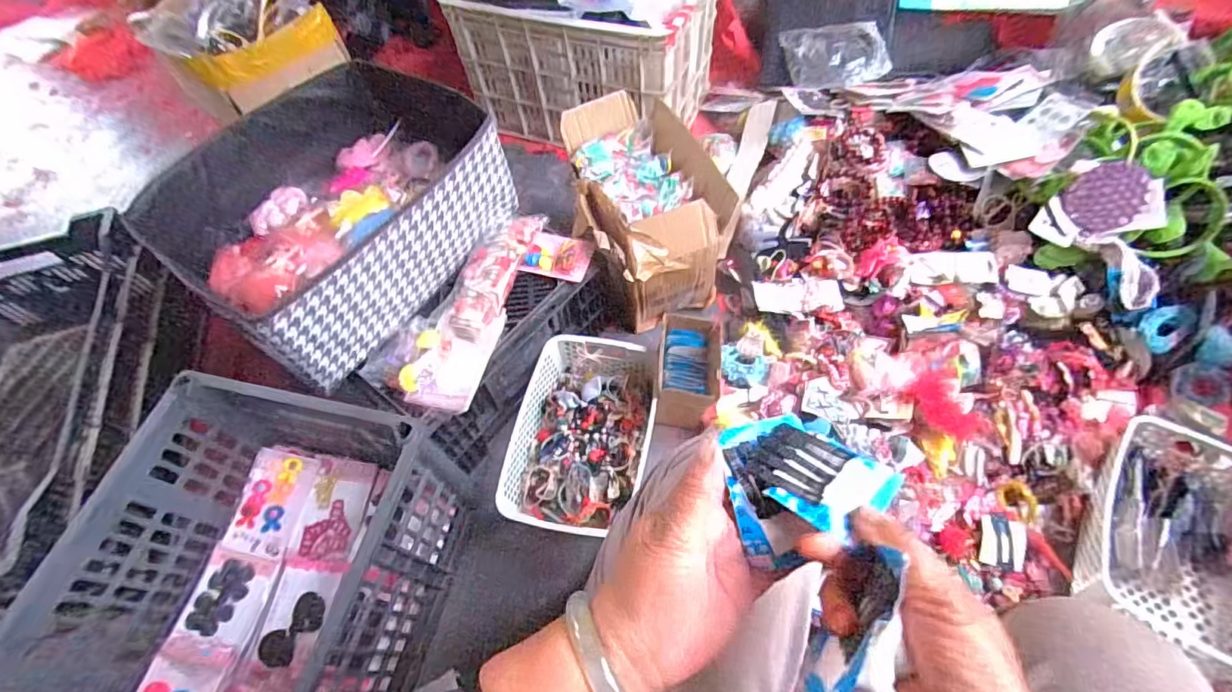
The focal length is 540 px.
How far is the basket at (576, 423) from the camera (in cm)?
81.7
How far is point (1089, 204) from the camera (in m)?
0.819
